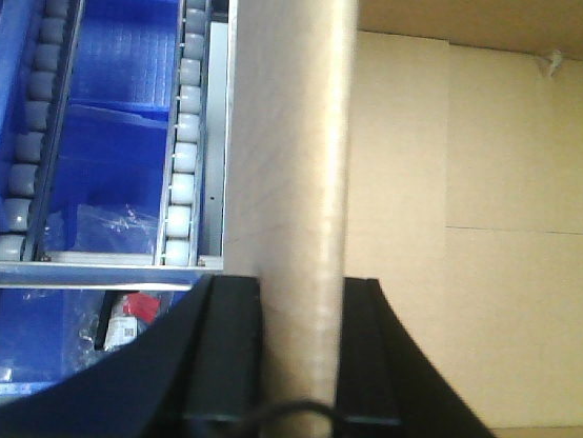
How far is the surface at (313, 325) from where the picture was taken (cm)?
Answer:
The camera is 8.4 cm from the surface at (313, 325).
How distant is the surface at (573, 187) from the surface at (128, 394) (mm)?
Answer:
They're about 378 mm apart.
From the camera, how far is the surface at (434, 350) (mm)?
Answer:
It's about 322 mm away.
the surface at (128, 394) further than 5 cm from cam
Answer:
yep
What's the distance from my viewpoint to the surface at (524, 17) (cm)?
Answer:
Estimated at 30.9 cm.
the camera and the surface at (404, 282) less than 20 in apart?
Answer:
yep
